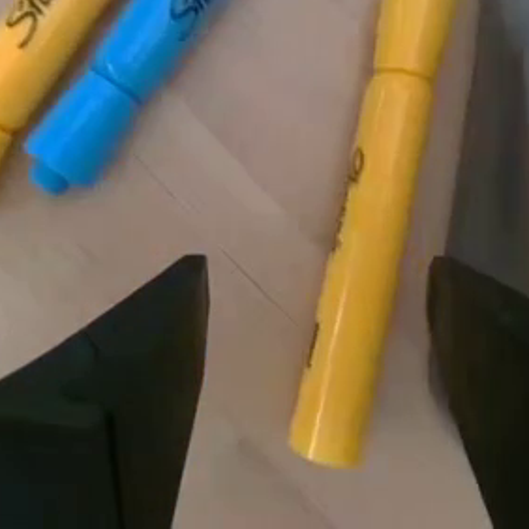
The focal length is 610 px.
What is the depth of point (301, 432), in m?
0.140
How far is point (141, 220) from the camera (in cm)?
15.1
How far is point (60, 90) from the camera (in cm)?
14.3
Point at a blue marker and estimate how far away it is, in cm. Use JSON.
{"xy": [74, 141], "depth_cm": 13.3}
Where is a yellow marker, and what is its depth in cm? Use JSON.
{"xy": [332, 409], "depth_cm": 13.8}
